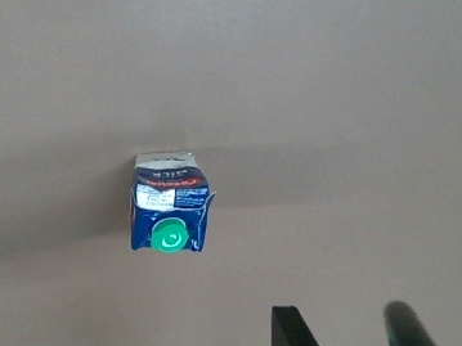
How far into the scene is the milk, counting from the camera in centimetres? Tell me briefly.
It's roughly 45.3 cm from the lens.
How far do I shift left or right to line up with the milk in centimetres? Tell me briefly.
Looks like 2.5 cm right.
